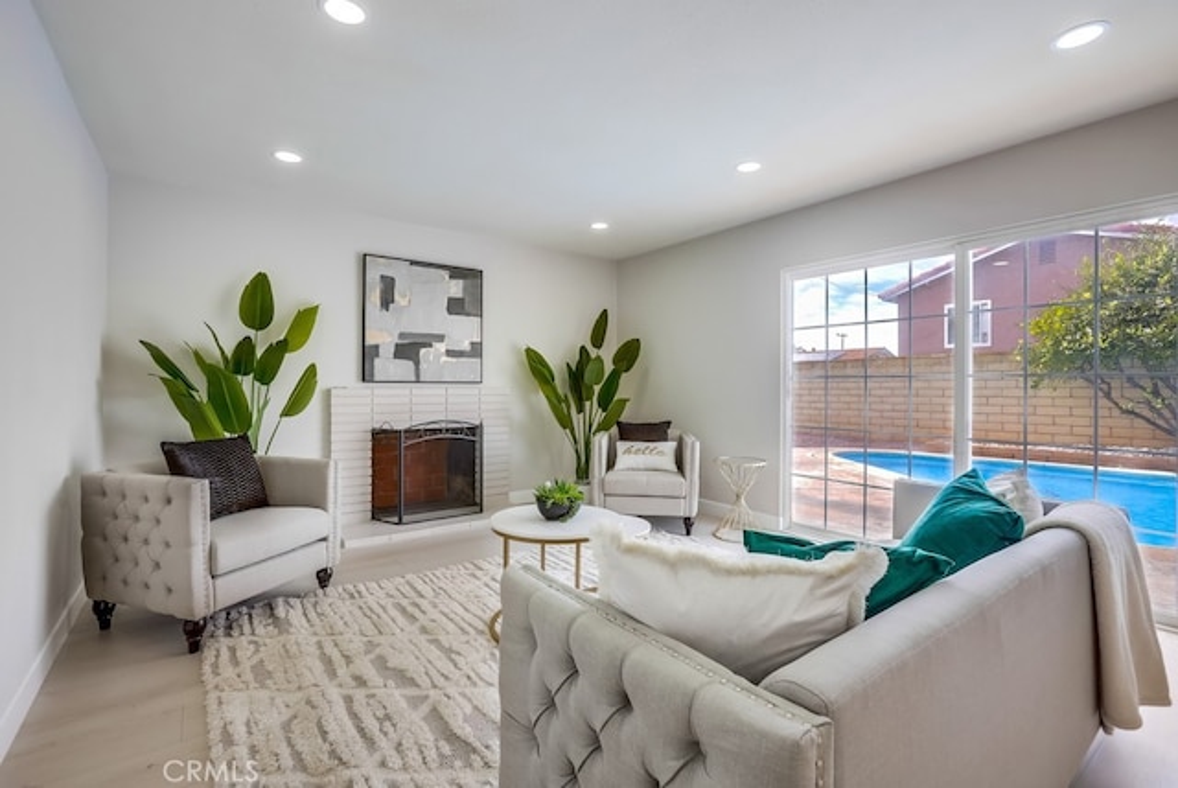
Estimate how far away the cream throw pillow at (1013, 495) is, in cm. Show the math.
Endpoints: (1002, 472), (1032, 522)
Actual size ~ 19.3 cm
Size in the image = sqrt((1032 - 1002)**2 + (522 - 472)**2) = 58 px
Focal length ~ 580 px
Depth = focal length * actual size / size in the image = 580 * 19.3 / 58 = 193.0 cm
